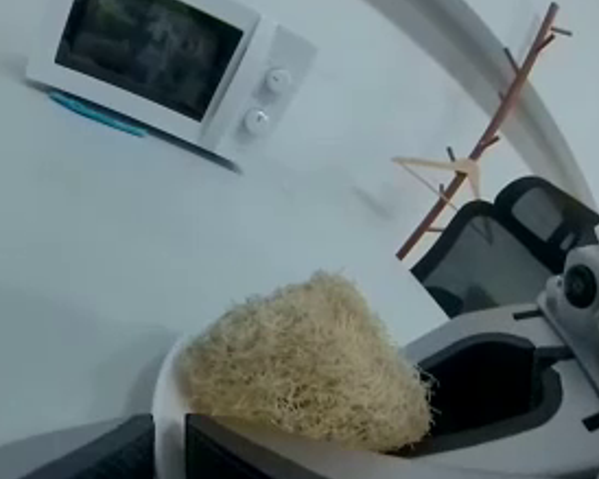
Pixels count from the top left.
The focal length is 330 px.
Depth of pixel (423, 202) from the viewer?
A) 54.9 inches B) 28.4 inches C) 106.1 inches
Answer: A
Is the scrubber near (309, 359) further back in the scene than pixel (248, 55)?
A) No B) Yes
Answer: A
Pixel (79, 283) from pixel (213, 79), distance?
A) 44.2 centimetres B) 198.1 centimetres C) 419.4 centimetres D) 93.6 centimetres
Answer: A
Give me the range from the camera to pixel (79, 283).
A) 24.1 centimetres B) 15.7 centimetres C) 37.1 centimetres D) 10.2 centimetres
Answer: B
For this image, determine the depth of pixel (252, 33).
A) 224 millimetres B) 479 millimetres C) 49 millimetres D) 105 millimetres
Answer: B
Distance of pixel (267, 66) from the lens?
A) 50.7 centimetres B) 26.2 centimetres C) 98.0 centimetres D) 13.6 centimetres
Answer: A
